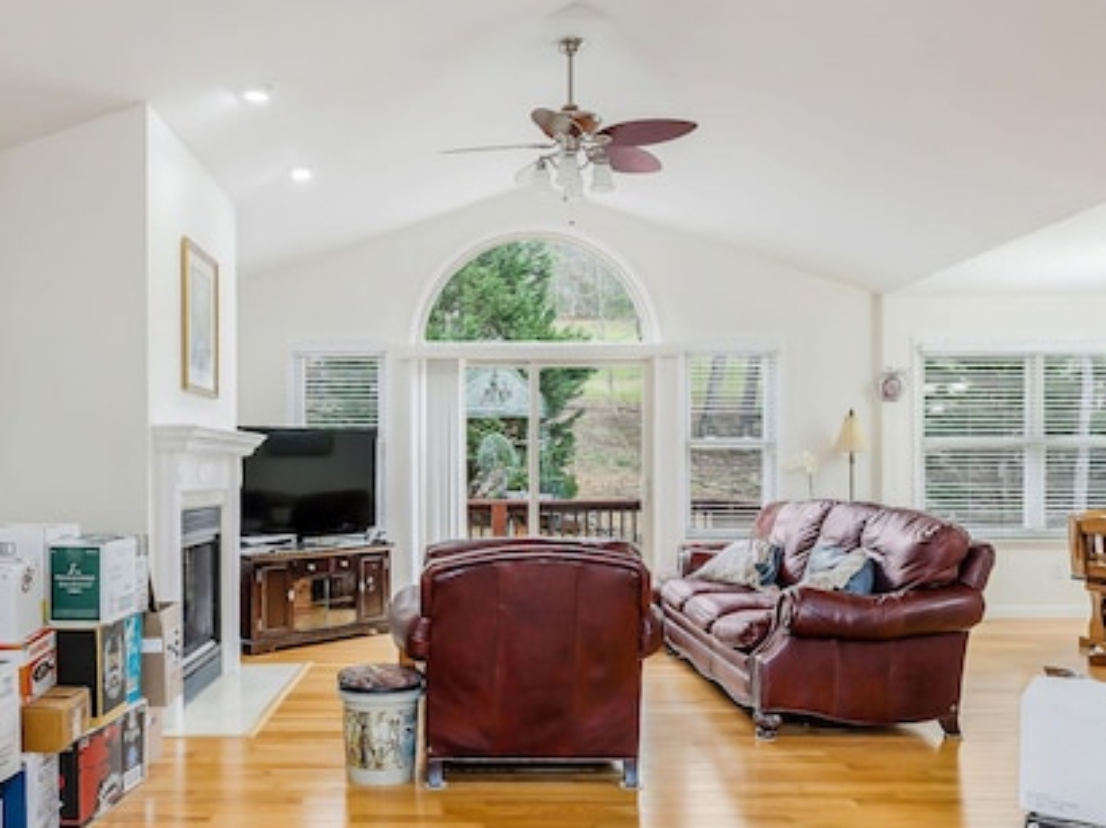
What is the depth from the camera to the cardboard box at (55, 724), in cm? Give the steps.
Edges: (21, 717), (91, 717)
Physical size parallel to the image plane ≈ 21.4 cm
Size in the image = 91 - 21 = 70 px
Focal length ≈ 1050 px
Distance = focal length · physical size / size in the image = 1050 · 21.4 / 70 = 321.0 cm
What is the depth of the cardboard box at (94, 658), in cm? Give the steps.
Edges: (99, 623), (99, 716)
Physical size parallel to the image plane ≈ 31.4 cm
Size in the image = 716 - 623 = 93 px
Distance = focal length · physical size / size in the image = 1050 · 31.4 / 93 = 354.5 cm
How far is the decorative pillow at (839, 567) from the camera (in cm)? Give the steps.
Edges: (806, 566), (876, 575)
Physical size parallel to the image plane ≈ 33.2 cm
Size in the image = √((876 - 806)² + (575 - 566)²) = 71 px
Distance = focal length · physical size / size in the image = 1050 · 33.2 / 71 = 491.0 cm
